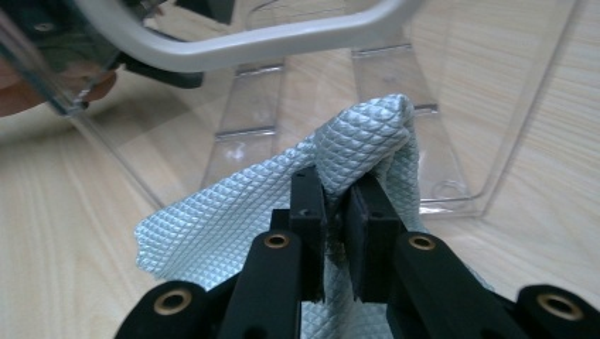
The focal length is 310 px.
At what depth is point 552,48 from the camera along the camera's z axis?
0.218 m

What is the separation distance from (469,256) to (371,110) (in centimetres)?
8.8

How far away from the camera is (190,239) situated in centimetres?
11.7

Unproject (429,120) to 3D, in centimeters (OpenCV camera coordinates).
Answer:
(8.0, -3.0, 19.0)

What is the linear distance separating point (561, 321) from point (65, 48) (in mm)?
190

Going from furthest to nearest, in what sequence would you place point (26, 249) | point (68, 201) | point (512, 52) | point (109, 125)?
point (109, 125) → point (512, 52) → point (68, 201) → point (26, 249)

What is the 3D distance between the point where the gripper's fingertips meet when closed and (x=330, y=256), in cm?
2.8

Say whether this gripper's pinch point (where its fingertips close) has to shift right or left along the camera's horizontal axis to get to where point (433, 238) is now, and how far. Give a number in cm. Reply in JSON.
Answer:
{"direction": "right", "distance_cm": 2.1}

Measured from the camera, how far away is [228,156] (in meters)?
0.199

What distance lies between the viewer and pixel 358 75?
0.776 ft

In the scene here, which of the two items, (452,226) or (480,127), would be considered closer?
(452,226)

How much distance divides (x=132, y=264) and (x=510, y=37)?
0.301 metres

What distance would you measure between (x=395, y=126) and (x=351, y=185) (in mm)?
21

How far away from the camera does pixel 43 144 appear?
0.801ft

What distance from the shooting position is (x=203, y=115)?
235 mm

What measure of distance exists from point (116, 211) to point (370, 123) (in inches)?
6.54

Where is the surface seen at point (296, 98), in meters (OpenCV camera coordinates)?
(-0.002, -0.053, 0.231)

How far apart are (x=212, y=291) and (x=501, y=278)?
116 millimetres

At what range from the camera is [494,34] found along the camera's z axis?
243 millimetres

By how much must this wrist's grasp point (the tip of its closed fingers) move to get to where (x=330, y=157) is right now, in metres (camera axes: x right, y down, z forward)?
(0.000, -0.010, -0.021)

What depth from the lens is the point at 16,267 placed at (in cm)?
16.6

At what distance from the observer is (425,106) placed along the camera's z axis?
0.199 meters

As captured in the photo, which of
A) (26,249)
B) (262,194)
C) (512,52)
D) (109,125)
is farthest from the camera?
(109,125)

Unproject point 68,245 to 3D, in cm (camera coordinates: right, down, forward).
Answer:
(-12.9, 4.3, 17.1)

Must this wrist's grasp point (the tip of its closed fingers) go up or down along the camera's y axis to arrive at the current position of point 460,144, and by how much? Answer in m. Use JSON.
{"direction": "up", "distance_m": 0.020}

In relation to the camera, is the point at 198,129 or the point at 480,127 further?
the point at 198,129
